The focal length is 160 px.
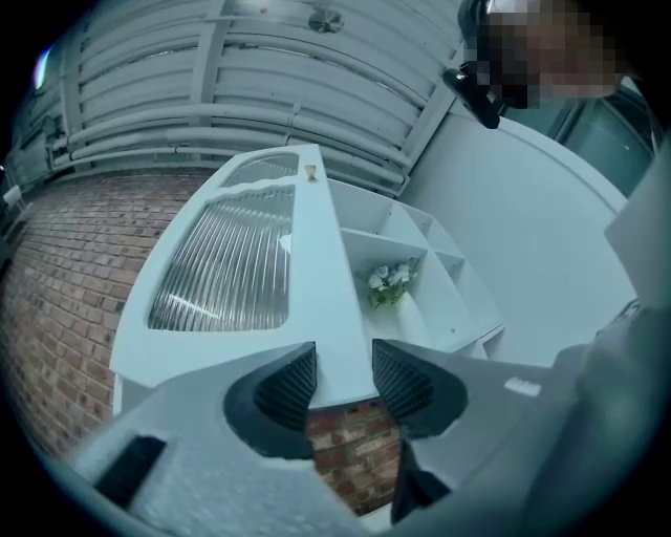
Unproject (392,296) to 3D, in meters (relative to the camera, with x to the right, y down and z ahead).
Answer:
(0.170, 0.093, 0.475)

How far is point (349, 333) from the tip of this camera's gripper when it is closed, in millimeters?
5

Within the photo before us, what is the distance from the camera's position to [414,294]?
0.53m

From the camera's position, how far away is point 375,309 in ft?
1.83

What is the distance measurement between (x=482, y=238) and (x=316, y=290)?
1107 mm

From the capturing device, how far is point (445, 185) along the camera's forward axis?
1.02 m

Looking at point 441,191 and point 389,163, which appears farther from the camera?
point 389,163

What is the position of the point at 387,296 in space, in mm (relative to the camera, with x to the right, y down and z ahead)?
(154, 93, 477)

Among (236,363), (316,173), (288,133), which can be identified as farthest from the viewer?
(288,133)

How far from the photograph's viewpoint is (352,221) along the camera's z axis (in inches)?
28.98

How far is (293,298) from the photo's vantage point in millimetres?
122

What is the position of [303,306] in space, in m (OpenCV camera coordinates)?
(-0.027, 0.031, 0.119)

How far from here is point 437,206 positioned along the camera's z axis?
1085mm

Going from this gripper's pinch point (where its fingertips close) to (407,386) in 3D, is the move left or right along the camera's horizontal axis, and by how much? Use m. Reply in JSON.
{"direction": "right", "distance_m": 0.025}

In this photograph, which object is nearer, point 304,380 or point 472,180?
point 304,380

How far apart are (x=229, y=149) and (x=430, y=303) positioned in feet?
4.77

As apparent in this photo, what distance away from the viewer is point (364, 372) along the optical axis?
98mm

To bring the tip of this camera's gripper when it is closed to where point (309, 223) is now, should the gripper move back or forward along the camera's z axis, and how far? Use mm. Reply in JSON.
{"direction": "forward", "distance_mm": 47}

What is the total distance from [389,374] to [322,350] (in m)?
0.05

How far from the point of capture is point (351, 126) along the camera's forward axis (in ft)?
3.68

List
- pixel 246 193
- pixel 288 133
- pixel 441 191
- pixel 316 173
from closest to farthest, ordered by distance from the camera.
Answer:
pixel 246 193 → pixel 316 173 → pixel 288 133 → pixel 441 191

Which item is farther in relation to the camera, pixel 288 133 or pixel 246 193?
pixel 288 133

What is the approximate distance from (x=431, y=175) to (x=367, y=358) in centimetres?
156.3

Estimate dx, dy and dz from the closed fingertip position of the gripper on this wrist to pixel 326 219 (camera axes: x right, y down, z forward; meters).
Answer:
(-0.020, -0.102, 0.051)

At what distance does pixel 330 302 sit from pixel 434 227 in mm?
891

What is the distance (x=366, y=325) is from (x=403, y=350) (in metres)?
0.47

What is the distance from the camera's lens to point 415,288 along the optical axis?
0.53 meters
